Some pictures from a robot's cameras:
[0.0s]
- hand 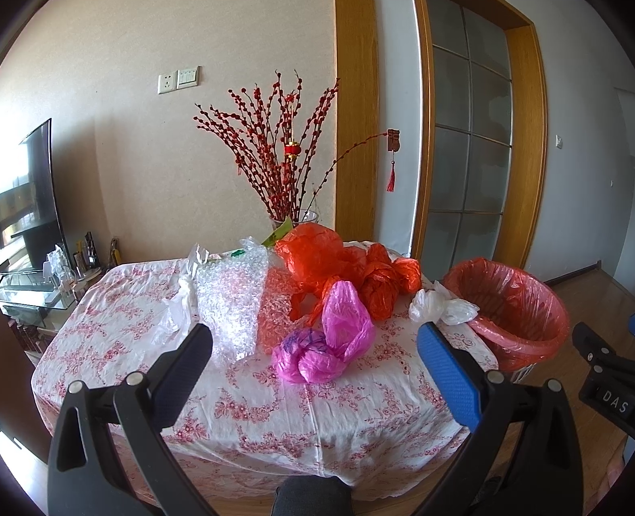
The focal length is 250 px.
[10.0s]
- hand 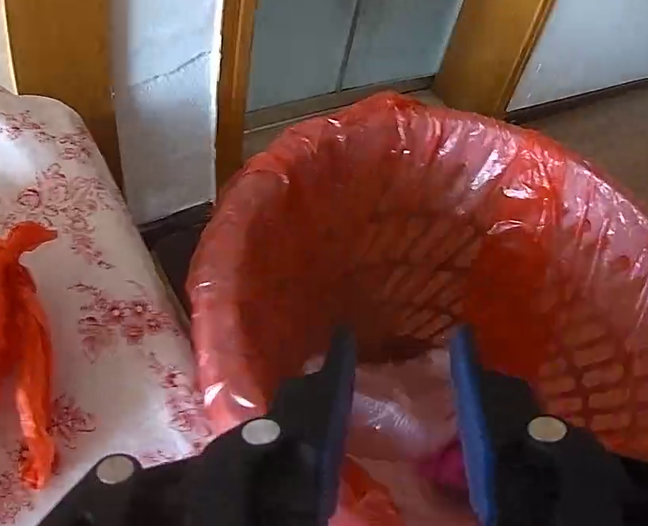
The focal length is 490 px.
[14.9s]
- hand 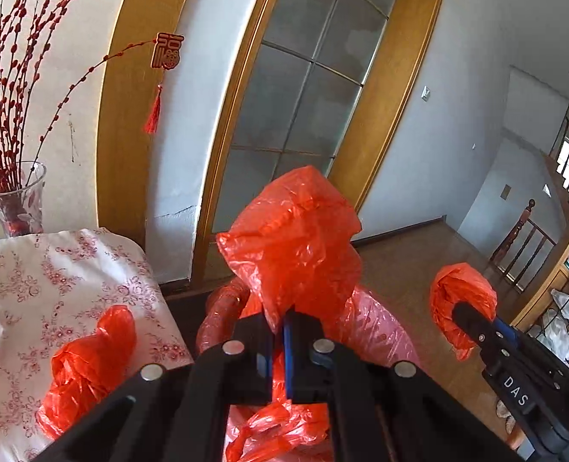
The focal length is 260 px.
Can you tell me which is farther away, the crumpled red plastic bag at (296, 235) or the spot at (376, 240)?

When the crumpled red plastic bag at (296, 235) and the spot at (376, 240) are compared by camera distance, the farther is the spot at (376, 240).

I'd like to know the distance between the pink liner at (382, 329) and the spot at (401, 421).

Taking depth into account, the pink liner at (382, 329) and the spot at (401, 421) are 0.335 m apart.

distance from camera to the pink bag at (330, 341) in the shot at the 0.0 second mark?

The distance between the lens and the pink bag at (330, 341) in the shot at the 0.0 second mark is 0.244 m.

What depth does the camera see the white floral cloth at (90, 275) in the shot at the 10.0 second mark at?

The camera's distance to the white floral cloth at (90, 275) in the shot at the 10.0 second mark comes out to 0.196 m.

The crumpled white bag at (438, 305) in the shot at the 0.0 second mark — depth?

The camera sees the crumpled white bag at (438, 305) in the shot at the 0.0 second mark at a depth of 0.302 m.

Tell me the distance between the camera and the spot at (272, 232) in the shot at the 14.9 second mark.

The estimated depth of the spot at (272, 232) in the shot at the 14.9 second mark from the camera is 0.119 m.

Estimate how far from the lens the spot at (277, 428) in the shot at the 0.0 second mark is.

Relative to the camera, the spot at (277, 428) in the shot at the 0.0 second mark sits at a depth of 0.191 m.

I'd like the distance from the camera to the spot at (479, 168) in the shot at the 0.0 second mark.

The spot at (479, 168) in the shot at the 0.0 second mark lies at roughly 1.267 m from the camera.

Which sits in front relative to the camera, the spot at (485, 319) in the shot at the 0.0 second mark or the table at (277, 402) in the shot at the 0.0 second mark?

The nearer to the camera, of the spot at (485, 319) in the shot at the 0.0 second mark and the table at (277, 402) in the shot at the 0.0 second mark, is the table at (277, 402) in the shot at the 0.0 second mark.

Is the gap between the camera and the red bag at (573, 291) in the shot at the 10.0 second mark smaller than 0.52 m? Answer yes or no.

Yes

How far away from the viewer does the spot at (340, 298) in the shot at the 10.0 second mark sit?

The picture puts the spot at (340, 298) in the shot at the 10.0 second mark at a depth of 0.342 m.

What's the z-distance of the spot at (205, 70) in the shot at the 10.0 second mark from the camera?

The z-distance from the camera to the spot at (205, 70) in the shot at the 10.0 second mark is 0.805 m.

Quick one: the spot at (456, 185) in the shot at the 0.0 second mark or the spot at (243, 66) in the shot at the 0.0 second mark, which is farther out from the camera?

Between the spot at (243, 66) in the shot at the 0.0 second mark and the spot at (456, 185) in the shot at the 0.0 second mark, the more distant from the lens is the spot at (456, 185) in the shot at the 0.0 second mark.

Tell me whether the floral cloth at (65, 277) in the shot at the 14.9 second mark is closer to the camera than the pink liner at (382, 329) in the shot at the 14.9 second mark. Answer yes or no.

Yes

